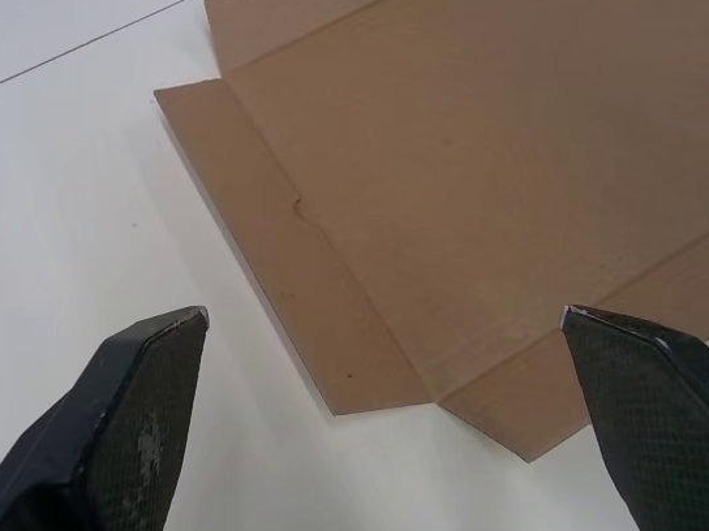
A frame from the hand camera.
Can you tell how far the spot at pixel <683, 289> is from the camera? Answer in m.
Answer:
0.182 m
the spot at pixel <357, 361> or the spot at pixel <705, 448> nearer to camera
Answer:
the spot at pixel <705, 448>
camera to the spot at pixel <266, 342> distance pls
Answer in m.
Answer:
0.189 m
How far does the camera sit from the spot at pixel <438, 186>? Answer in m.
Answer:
0.213 m
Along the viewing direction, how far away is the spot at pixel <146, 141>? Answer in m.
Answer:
0.240 m
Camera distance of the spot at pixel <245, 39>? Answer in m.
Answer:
0.261 m
